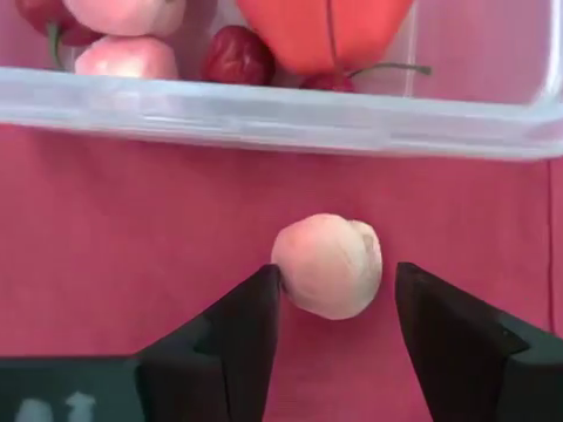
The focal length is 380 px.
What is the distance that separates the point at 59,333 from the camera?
121 millimetres

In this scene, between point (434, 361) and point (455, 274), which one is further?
point (455, 274)

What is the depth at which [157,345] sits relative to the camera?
0.209 feet

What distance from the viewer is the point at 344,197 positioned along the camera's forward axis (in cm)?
12.5

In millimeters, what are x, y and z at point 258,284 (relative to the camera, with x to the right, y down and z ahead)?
(-5, 17, 91)

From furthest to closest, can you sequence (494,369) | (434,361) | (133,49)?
(133,49) → (434,361) → (494,369)

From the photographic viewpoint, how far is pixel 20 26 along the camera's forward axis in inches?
5.32

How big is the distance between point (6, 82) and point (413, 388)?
131mm

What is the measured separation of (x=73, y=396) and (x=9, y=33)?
0.15 metres

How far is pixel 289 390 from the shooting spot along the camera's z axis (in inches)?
4.60

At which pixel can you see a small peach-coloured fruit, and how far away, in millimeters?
(329,266), 106 millimeters

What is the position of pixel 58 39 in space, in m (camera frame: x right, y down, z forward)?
(-0.072, -0.056, 0.126)

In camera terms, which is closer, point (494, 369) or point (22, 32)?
point (494, 369)

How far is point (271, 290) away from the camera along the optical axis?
9.0cm

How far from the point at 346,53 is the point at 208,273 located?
0.256 feet

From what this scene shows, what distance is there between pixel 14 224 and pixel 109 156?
0.121ft

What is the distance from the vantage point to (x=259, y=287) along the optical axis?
88 millimetres

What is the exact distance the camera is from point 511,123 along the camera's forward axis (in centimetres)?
6.9
